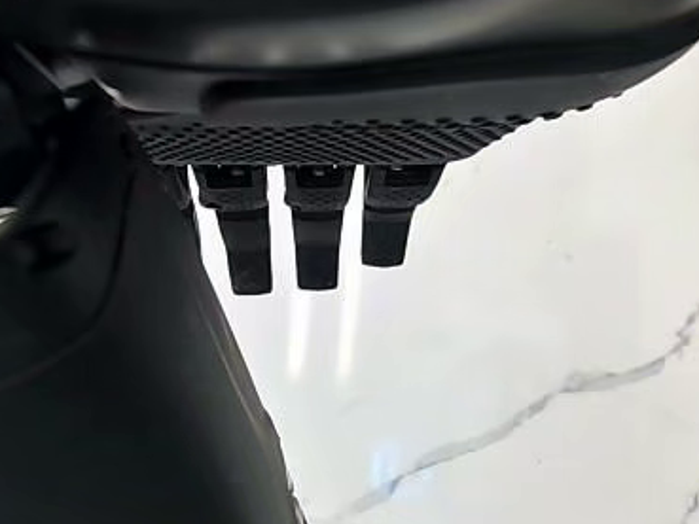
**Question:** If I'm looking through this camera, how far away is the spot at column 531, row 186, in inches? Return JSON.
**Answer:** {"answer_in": 17.1}

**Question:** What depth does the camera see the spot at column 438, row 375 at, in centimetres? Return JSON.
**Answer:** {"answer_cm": 42.7}

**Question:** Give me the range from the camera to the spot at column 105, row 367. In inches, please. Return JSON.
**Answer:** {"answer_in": 2.1}

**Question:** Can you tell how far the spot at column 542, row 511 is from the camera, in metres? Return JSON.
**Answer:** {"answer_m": 0.405}

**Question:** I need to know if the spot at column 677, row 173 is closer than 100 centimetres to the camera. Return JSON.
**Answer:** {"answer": true}

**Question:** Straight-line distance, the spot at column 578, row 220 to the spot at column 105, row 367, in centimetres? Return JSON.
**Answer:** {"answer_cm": 41.8}

